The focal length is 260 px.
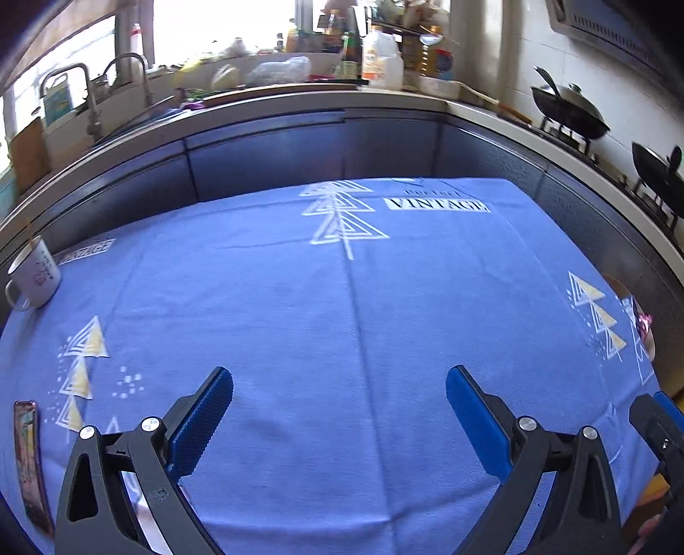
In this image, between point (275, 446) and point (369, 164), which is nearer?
point (275, 446)

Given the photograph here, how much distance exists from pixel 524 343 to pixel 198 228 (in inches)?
15.81

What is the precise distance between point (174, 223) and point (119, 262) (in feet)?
0.336

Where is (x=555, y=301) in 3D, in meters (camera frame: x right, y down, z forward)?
(0.254, 0.009, 0.229)

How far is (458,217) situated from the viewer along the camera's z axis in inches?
12.89

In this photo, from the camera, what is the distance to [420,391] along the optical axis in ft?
0.574

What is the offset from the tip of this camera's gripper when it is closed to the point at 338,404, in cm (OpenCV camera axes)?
(0.0, 4.2, 3.8)

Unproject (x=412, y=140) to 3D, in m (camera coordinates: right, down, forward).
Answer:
(0.230, -0.478, 0.695)

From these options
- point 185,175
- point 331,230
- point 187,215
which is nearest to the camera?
point 331,230

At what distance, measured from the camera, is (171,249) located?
28.1 centimetres

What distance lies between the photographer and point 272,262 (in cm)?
26.1

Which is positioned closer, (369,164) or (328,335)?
(328,335)

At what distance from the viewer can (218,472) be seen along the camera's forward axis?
131 mm

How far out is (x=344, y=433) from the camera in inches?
6.11

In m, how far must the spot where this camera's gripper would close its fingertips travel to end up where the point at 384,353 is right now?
0.075

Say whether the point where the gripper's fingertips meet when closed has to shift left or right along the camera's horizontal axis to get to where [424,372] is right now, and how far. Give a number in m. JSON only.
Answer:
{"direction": "right", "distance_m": 0.065}

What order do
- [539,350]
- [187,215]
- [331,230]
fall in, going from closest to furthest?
1. [539,350]
2. [331,230]
3. [187,215]

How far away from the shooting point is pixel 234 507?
117mm

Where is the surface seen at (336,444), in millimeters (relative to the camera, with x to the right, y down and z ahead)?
(-1, 98, 150)

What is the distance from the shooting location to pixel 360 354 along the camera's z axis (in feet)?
0.640

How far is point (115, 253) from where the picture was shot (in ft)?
0.929

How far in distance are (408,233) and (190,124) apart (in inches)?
18.47

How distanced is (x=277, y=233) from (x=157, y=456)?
0.272 m

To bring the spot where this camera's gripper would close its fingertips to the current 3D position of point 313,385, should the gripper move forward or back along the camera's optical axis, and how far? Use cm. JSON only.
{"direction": "forward", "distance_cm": 4.8}

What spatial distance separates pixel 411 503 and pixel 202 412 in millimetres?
138

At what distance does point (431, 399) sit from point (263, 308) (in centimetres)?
15.6
